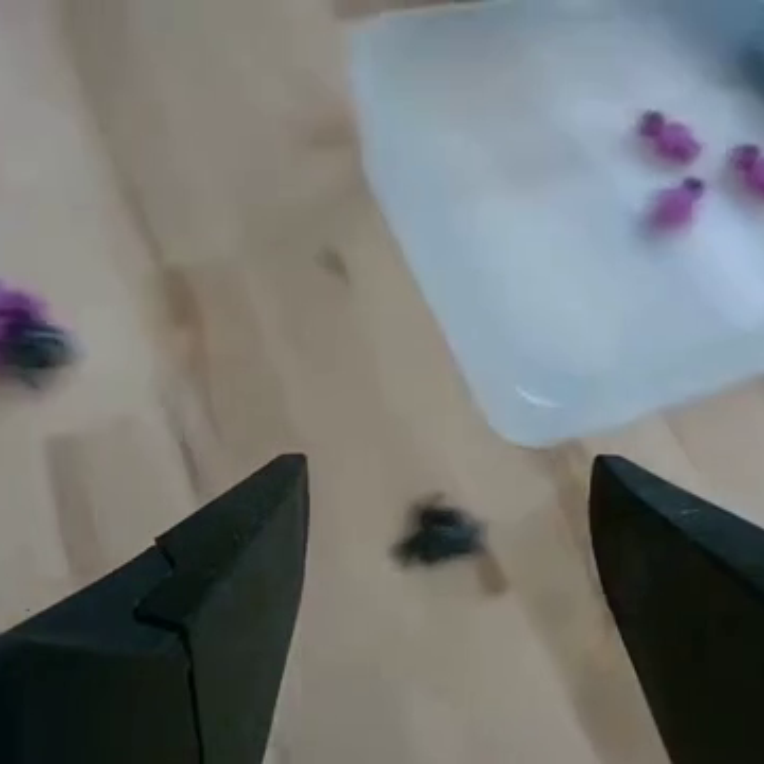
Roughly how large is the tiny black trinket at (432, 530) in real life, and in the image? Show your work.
Real span ≈ 2.8 cm
Opposite edges: (403, 536), (481, 522)
Apparent span = √((481 − 403)² + (536 − 522)²) = 79 px
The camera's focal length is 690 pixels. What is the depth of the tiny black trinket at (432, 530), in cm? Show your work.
Depth = focal length × real span ÷ apparent span = 690 × 2.8 ÷ 79 = 24.5 cm
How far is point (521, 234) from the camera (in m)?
0.318
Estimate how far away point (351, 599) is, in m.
0.225
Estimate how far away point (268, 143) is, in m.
0.336
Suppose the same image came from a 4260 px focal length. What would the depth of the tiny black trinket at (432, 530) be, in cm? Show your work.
Depth = focal length × real span ÷ apparent span = 4260 × 2.8 ÷ 79 = 151.0 cm
